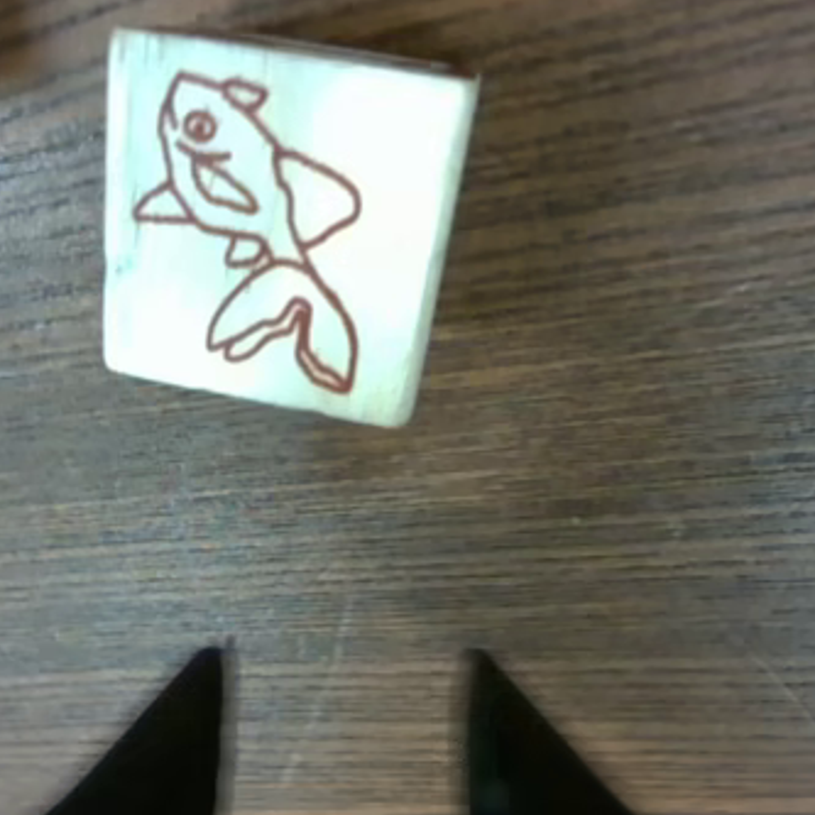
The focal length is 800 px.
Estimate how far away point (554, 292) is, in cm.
9.6
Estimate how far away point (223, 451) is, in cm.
11.2
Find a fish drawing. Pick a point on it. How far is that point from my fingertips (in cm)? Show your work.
Where the fingertips would meet: at (343, 686), depth ≈ 9.5 cm
Fish drawing: at (250, 192), depth ≈ 6.6 cm
Ahead = object depth - fingertip depth = 6.6 - 9.5 = -2.9 cm
Right of the fingertips ≈ -0.8 cm
Down from the fingertips ≈ -5.2 cm
Distance = √(ahead² + right² + down²) = √((-2.9)² + (-0.8)² + (-5.2)²) = 6.0 cm
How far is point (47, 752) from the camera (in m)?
0.14
